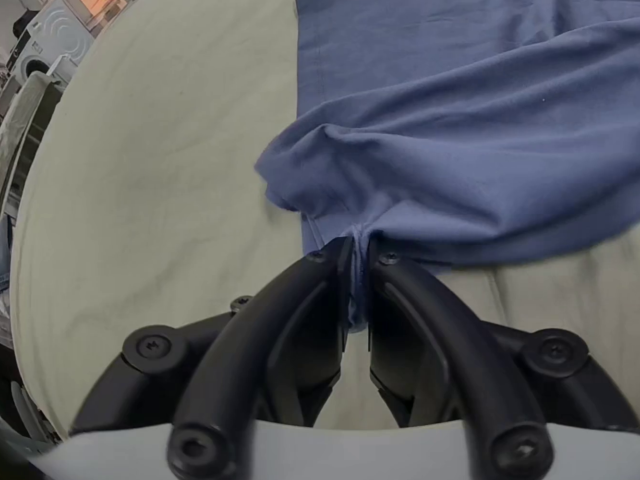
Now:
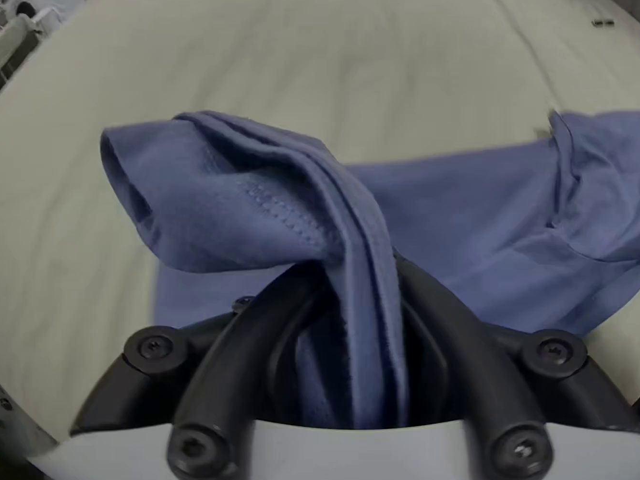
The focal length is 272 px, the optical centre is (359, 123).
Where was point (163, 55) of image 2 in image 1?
[275, 42]
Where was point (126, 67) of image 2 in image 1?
[218, 72]
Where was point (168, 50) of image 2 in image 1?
[279, 34]
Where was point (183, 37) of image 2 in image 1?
[287, 14]
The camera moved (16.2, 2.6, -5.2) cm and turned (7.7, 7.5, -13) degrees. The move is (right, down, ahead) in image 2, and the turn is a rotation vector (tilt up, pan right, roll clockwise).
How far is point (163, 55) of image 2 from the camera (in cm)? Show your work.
In image 1: (275, 42)
Lens distortion: too large to triangulate
Depth by eye ≈ 29.0 cm
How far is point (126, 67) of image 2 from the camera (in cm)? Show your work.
In image 1: (218, 72)
Lens distortion: too large to triangulate
Depth by eye ≈ 27.6 cm
